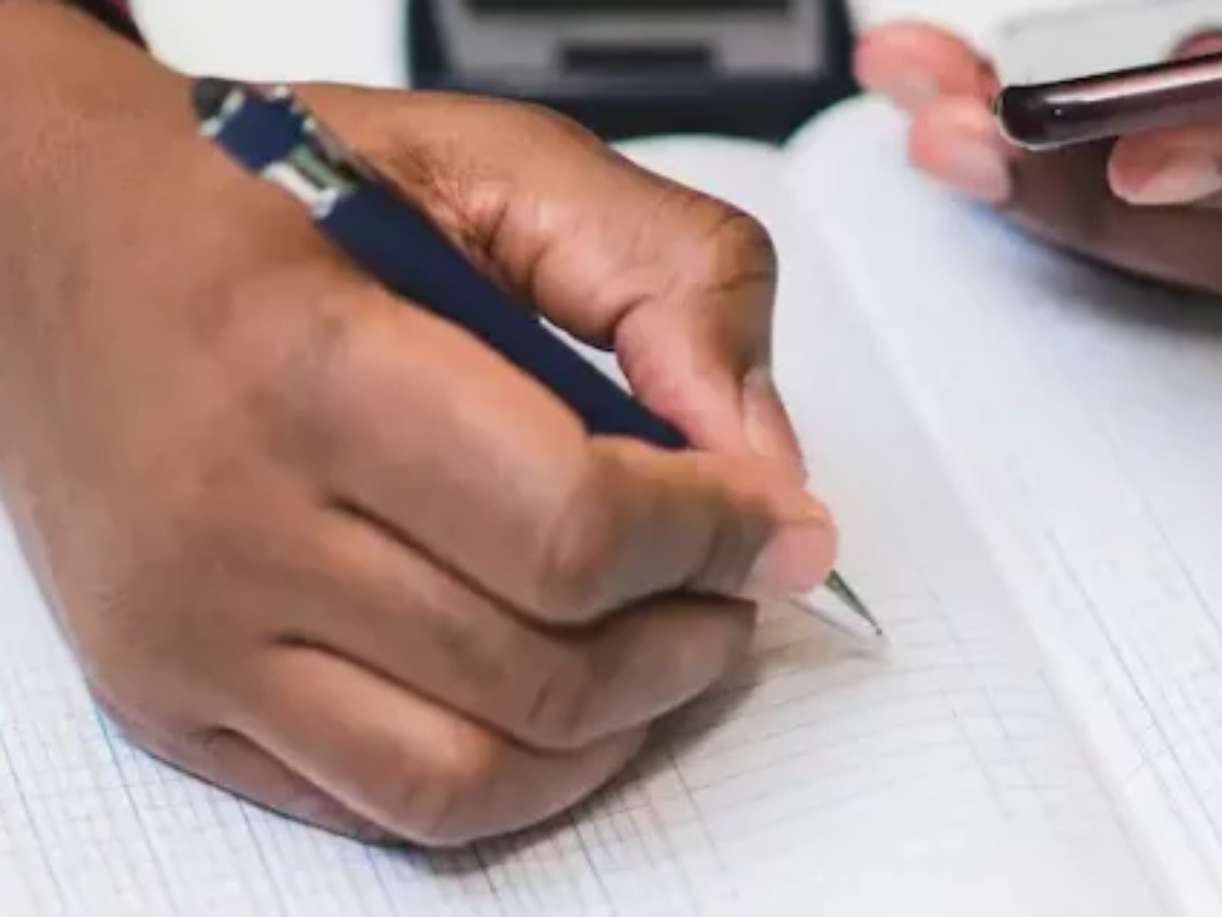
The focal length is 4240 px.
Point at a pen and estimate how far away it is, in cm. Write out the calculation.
Pixel: (427, 266)
Edges: (200, 82), (877, 624)
Apparent span = √((877 - 200)² + (624 - 82)²) = 867 px
Real span ≈ 12.2 cm
Distance from the camera = focal length · real span / apparent span = 4240 · 12.2 / 867 = 59.7 cm
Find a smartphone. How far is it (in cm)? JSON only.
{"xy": [1217, 50], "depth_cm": 67.4}
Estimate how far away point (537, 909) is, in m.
0.614
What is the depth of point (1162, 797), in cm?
63.7
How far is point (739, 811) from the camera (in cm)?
62.8
